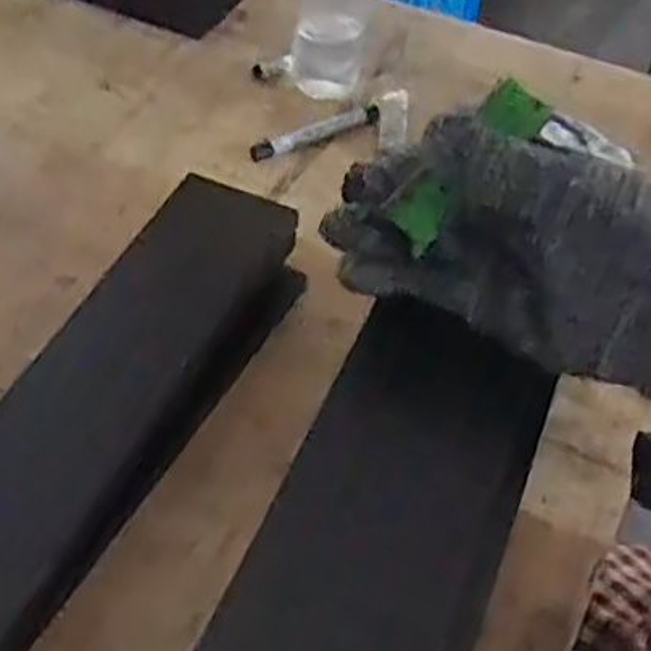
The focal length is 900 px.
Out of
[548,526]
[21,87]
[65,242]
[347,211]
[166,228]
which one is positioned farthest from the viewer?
[21,87]

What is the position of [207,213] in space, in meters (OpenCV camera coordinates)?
(-0.072, -0.069, 0.544)

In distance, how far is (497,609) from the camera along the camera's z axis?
0.469 m

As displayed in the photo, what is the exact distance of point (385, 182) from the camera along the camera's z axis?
1.241 ft

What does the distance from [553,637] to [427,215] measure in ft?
0.784

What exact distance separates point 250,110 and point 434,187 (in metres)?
0.399

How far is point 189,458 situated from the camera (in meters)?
0.520

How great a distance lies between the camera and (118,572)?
48.8cm

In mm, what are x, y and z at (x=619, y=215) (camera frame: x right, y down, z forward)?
(106, -40, 329)

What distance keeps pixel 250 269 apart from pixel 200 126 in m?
0.198

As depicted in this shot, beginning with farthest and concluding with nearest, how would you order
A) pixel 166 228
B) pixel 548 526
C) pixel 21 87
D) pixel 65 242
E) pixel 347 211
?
pixel 21 87 → pixel 65 242 → pixel 166 228 → pixel 548 526 → pixel 347 211

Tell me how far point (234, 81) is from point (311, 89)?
65 mm

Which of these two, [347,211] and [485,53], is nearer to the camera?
[347,211]

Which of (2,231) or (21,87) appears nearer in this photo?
(2,231)

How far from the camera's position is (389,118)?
0.685 m

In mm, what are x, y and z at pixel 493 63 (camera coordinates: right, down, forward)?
(135, -210, 720)

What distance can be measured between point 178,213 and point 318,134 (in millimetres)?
177

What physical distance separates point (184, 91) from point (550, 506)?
16.88 inches

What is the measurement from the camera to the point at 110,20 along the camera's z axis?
78.3 cm

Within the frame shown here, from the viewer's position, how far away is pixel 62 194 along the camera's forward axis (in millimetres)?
634

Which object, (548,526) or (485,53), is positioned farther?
(485,53)

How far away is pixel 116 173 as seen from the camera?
653 mm

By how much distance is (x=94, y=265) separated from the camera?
59.8cm
